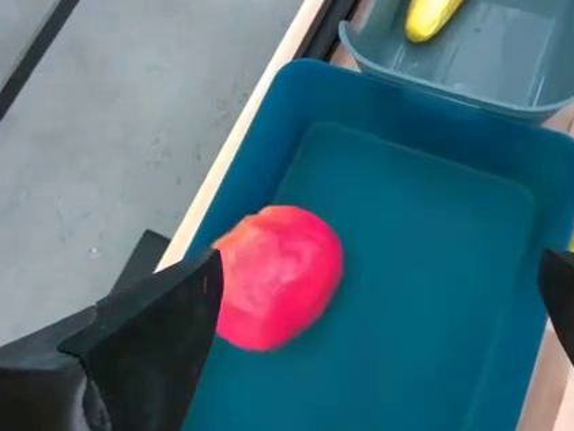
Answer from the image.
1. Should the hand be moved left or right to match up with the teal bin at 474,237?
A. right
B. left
A. right
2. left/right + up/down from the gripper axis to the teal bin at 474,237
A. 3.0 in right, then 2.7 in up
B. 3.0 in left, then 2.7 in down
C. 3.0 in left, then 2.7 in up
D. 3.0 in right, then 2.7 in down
D. 3.0 in right, then 2.7 in down
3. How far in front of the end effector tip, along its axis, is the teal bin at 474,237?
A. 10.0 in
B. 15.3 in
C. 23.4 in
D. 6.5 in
D. 6.5 in
